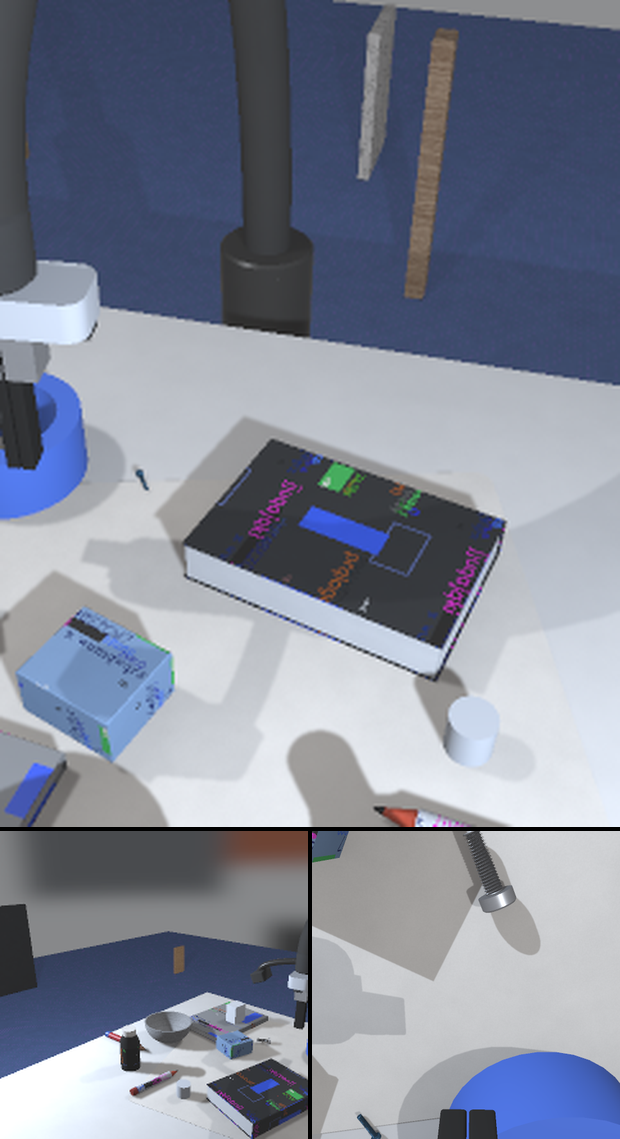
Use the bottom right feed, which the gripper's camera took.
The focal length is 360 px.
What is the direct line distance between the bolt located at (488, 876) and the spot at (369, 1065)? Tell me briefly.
roughly 11.5 cm
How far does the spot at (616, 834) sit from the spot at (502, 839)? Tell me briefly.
Roughly 4.8 cm.
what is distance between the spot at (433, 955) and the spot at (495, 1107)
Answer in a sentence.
My estimate is 7.5 cm.
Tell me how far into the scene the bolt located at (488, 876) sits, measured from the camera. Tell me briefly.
About 14.6 cm.
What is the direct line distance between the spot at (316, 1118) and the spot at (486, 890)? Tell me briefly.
Best guess: 15.8 cm.
